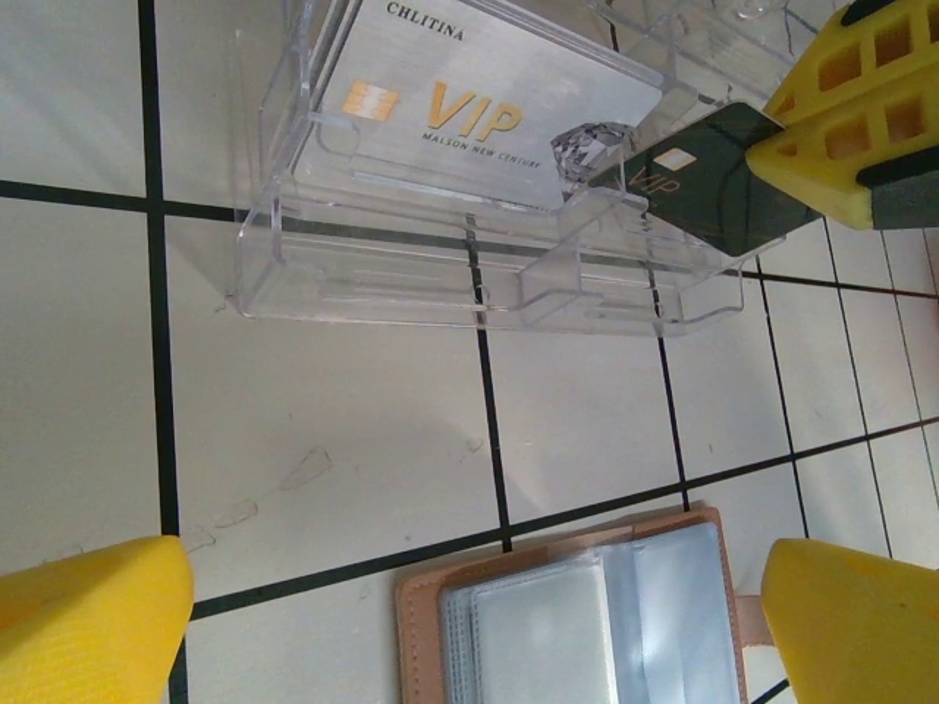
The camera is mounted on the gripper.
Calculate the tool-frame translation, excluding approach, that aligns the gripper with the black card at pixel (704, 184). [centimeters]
8 cm right, then 4 cm up

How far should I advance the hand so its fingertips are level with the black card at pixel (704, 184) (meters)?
approximately 0.13 m

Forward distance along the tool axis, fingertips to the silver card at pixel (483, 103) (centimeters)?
approximately 8 cm

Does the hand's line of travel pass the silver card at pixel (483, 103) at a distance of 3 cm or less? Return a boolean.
false

